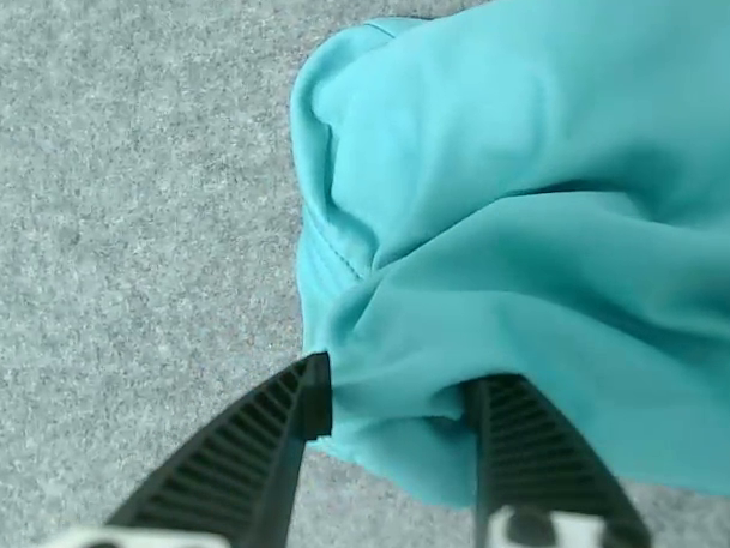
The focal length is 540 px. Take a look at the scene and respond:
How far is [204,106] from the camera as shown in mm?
174

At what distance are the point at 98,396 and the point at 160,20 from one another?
131 millimetres

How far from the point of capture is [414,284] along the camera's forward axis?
13.5cm

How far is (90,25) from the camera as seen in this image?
7.14 inches

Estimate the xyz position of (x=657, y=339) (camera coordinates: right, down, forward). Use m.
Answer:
(0.069, 0.016, 0.132)

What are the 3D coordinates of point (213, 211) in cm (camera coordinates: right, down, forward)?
(-5.0, -2.1, 18.0)

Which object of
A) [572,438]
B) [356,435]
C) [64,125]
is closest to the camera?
[572,438]

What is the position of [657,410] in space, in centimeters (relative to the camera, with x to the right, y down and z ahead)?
(6.8, 3.2, 12.9)

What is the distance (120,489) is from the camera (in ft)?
0.653

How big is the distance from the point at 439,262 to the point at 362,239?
0.029 m

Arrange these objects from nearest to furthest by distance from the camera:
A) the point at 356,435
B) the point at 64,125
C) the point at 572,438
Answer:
1. the point at 572,438
2. the point at 356,435
3. the point at 64,125

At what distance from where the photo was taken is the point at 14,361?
200mm

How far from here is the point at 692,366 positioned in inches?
5.12

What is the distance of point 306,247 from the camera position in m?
0.169

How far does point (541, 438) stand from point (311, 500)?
0.115 metres

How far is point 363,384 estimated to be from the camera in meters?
0.125

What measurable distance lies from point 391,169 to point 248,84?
0.058 metres

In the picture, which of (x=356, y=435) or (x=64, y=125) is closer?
(x=356, y=435)

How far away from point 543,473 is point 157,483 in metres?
0.062

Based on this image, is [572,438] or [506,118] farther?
[506,118]

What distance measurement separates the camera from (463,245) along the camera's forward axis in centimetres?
13.4

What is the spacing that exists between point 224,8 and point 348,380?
0.124m
